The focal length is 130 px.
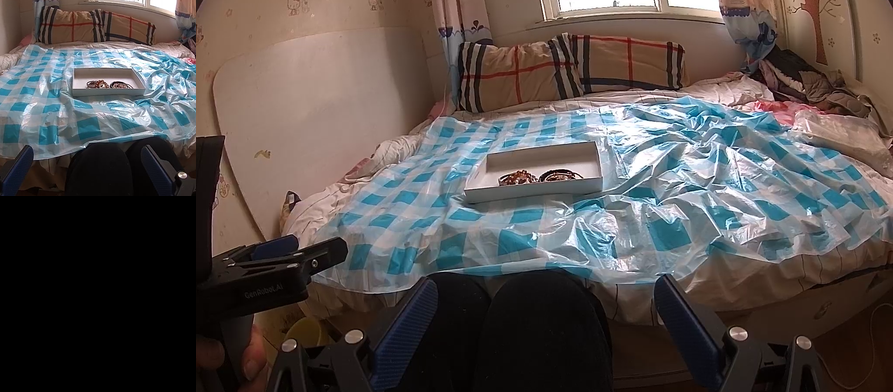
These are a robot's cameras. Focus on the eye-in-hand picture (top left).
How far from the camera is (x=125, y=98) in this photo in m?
0.503

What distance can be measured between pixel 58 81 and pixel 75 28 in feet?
2.568

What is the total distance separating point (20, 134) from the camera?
1.002 ft

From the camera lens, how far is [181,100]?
0.473 meters

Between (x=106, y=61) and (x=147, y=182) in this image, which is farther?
(x=106, y=61)

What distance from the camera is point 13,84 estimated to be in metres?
0.523

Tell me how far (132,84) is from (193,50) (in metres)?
1.234

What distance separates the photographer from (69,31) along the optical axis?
1.113 m

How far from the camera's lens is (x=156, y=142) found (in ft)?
0.945

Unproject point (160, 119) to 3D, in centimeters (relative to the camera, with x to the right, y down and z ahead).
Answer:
(20.5, 6.5, 40.0)

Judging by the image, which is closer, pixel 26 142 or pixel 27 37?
pixel 26 142

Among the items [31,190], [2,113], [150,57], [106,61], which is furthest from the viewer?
[150,57]

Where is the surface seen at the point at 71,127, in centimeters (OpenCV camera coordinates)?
(-6.9, 7.8, 34.4)

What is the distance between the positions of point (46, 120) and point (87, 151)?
161 millimetres

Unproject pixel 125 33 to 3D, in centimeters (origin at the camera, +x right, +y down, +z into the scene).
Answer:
(28.3, -64.3, 121.2)

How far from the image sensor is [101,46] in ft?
3.615

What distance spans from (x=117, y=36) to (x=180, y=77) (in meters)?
0.783

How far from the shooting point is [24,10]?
3.561 ft

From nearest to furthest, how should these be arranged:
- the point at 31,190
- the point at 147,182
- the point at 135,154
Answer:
the point at 147,182
the point at 135,154
the point at 31,190

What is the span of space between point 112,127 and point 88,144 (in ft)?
0.245

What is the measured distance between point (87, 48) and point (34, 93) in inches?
29.32

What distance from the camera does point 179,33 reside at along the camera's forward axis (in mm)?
1350

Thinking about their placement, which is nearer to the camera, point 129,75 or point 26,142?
point 26,142
